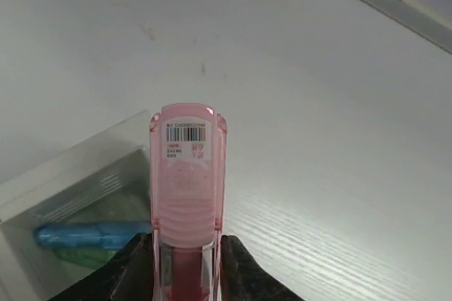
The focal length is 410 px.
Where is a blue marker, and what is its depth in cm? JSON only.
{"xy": [80, 235], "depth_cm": 21.4}
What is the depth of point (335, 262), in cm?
33.3
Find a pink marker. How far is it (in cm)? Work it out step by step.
Pixel: (188, 215)
Opposite edges: (152, 226), (220, 226)
Apparent size = 220 - 152 = 68 px
Real size ≈ 2.3 cm
Depth = focal length · real size / apparent size = 410 · 2.3 / 68 = 13.9 cm
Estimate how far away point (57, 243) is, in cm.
20.9
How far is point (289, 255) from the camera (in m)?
0.33
